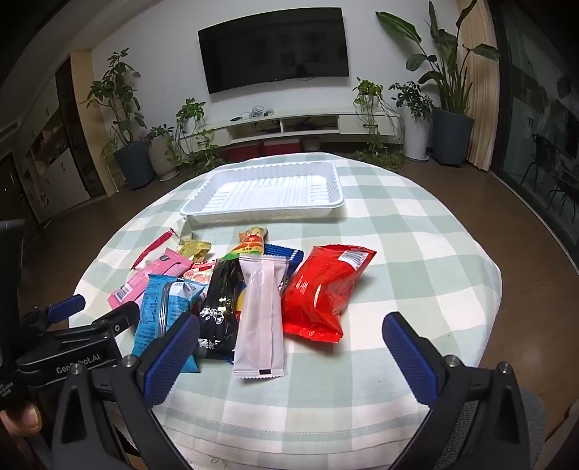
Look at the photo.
Q1. What is the direct line distance between the spot at (290, 179) and the spot at (229, 333) (cm)? Answer in JSON.
A1. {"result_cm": 36.3}

Q2. Of the spot at (290, 179) and the spot at (414, 345), which lies nearer to the camera? Answer in JSON.
A2. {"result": "spot at (414, 345)"}

Q3. Next: depth of the spot at (110, 203) minus depth of the spot at (229, 333). Give it in cm. Answer in JSON.
A3. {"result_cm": 176.4}

Q4. Find the depth of the spot at (261, 182). Give it in cm. Answer in JSON.
A4. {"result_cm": 46.5}

Q5. Taking 100cm as the threshold, is the spot at (212, 122) beyond it from the camera? Answer in JSON.
A5. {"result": true}

Q6. Q: distance between the spot at (212, 122) and the spot at (110, 203) (cm)? Answer in JSON.
A6. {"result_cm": 152.9}

